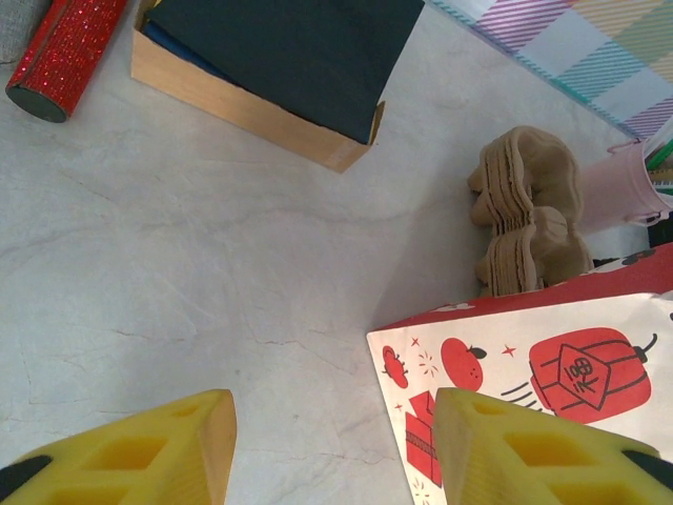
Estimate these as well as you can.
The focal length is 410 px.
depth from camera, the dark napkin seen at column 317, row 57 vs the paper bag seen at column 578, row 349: farther
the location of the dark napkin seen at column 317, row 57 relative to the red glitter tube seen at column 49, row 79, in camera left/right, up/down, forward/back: 7 inches right, 3 inches up and 4 inches forward
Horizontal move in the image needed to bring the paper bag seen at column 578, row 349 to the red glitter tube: left.
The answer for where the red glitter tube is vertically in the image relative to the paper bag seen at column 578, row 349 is up.
